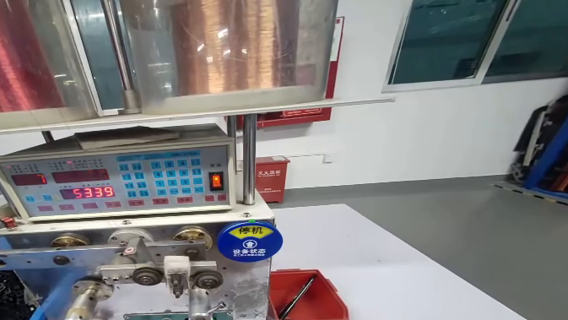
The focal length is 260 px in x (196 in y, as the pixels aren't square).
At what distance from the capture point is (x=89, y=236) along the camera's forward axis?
262 mm

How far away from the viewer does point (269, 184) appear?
2487 mm

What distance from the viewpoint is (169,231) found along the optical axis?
0.956 feet

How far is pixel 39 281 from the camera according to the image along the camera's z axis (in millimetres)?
362

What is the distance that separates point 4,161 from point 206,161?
0.23 m

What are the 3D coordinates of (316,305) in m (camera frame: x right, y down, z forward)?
(0.071, 0.355, 0.481)

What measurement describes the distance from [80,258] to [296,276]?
416mm

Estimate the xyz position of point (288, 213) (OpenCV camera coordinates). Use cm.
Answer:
(2.1, 23.0, 90.5)

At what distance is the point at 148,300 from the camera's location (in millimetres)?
317

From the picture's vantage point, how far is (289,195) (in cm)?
267.1

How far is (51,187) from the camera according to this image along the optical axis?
24.3 cm

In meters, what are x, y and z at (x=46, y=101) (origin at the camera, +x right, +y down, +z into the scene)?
(-0.306, -0.114, 0.304)

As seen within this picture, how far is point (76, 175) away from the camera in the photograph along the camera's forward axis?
343mm

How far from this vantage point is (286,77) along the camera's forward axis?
35.4 centimetres

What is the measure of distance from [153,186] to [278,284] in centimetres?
38.7
